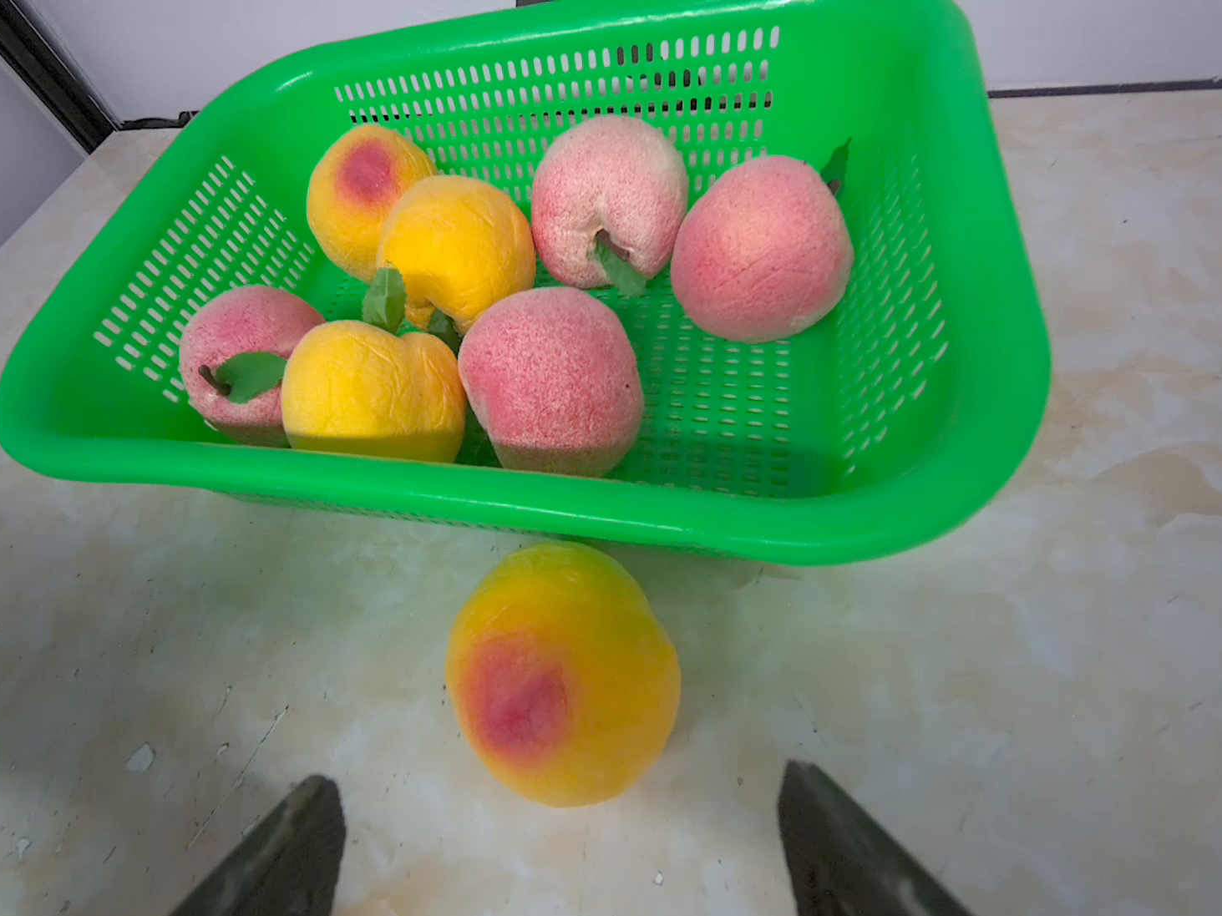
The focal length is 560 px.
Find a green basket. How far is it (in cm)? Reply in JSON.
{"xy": [824, 447], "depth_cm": 24.4}
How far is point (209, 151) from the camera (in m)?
0.31
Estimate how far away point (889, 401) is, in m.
0.20
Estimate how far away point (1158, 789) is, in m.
0.17
